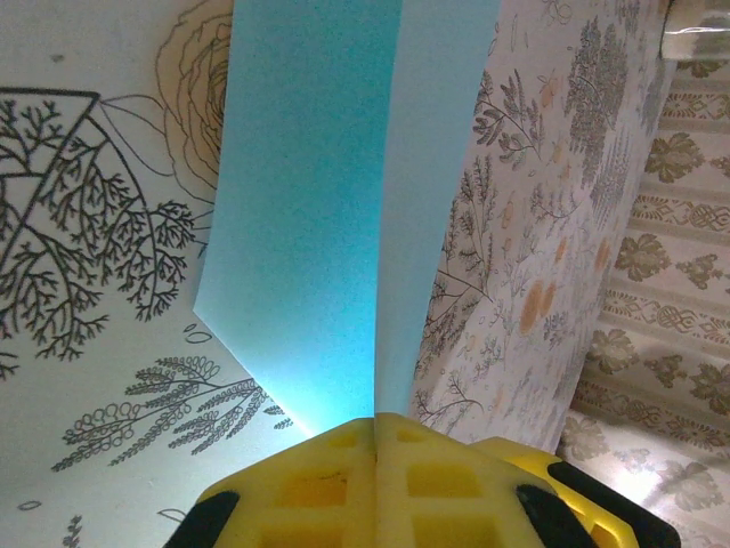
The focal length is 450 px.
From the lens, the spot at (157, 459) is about 96 mm away.
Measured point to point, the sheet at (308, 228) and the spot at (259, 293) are 18 mm apart.
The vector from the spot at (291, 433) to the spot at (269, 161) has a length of 81 mm.
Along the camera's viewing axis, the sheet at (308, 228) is 88 mm out.
